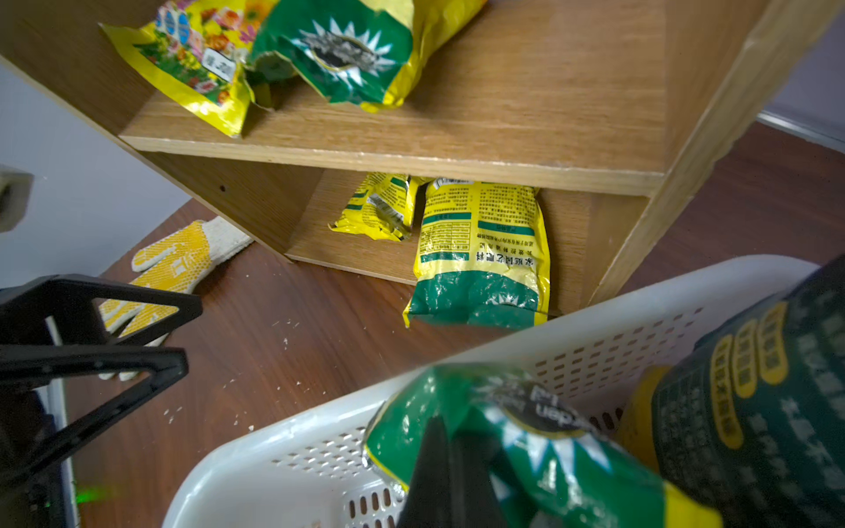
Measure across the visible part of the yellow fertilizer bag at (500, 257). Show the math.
Actual size ≈ 11.1 cm
Endpoints: (417, 251), (549, 261)
Apparent size = √((549 - 417)² + (261 - 251)²) = 132 px
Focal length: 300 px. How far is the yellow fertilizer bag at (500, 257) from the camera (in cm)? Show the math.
Depth = focal length × actual size / apparent size = 300 × 11.1 / 132 = 25.2 cm
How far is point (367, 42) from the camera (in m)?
0.110
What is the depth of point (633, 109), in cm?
11.1
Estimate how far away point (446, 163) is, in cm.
12.3
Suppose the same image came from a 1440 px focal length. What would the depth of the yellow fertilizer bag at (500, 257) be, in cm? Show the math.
Depth = focal length × actual size / apparent size = 1440 × 11.1 / 132 = 121.1 cm
